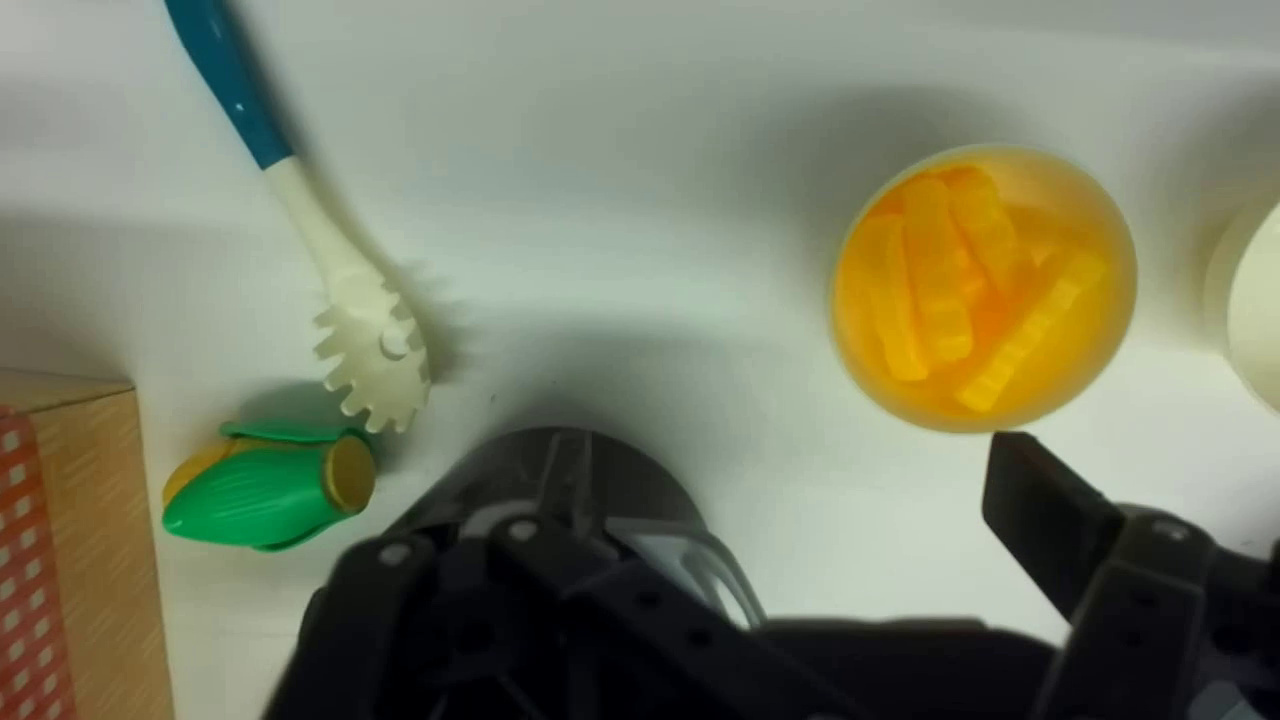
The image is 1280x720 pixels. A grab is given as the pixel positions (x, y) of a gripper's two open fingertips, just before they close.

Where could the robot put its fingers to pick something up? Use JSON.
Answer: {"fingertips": [[261, 388], [308, 558]]}

